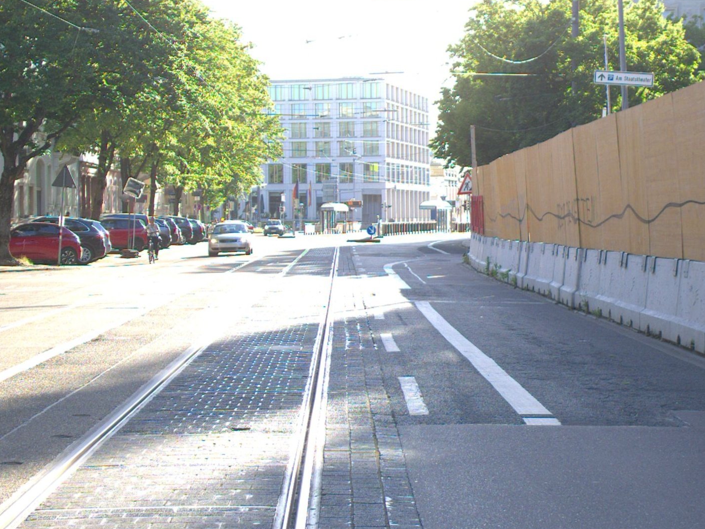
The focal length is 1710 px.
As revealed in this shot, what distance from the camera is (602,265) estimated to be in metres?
28.1

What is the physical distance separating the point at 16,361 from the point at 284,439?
293 inches

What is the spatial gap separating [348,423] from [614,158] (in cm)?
1479

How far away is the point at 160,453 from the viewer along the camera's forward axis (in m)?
11.0

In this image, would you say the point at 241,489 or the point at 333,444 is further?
the point at 333,444

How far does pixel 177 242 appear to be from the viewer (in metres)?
63.2

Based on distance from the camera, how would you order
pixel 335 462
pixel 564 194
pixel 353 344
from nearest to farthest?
pixel 335 462, pixel 353 344, pixel 564 194

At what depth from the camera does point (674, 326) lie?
21311 mm

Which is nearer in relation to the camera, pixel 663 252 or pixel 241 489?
pixel 241 489

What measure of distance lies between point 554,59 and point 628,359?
5149cm

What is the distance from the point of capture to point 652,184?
23146mm

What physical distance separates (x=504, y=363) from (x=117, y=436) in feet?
20.7

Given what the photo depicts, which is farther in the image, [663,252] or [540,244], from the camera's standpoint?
[540,244]

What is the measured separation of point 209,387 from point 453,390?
216cm

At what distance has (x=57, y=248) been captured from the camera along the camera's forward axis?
56849 mm

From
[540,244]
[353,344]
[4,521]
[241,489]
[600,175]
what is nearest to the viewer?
[4,521]

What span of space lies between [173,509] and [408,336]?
12961mm

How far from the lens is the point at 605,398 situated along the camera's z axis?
14321 millimetres

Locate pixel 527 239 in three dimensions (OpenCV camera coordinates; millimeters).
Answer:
(4137, -578, 40304)

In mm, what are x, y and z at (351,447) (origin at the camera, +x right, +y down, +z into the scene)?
(-5, 1176, 11057)

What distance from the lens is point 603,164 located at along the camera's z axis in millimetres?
27535

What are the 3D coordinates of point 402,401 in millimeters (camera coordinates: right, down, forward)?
(414, 1122, 14131)

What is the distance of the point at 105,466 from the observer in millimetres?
10446
